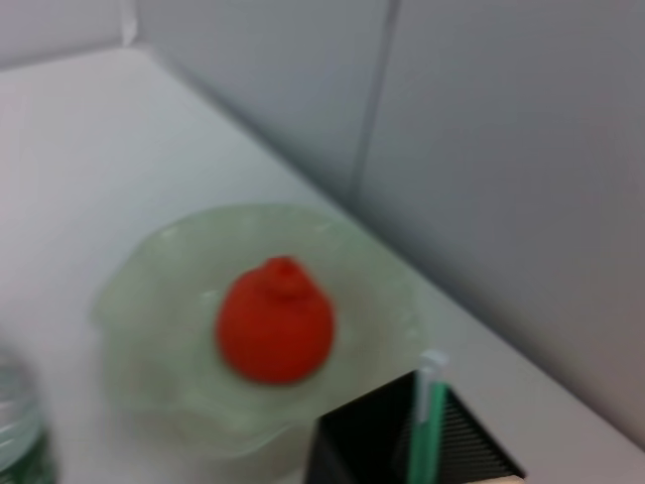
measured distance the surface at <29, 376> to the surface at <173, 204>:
8.1 inches
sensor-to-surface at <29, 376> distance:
16.1 inches
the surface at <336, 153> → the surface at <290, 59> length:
3.9 inches
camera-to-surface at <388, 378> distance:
17.2 inches
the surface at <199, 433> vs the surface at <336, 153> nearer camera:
The surface at <199, 433>
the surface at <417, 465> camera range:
11.3 inches
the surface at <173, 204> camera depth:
22.2 inches
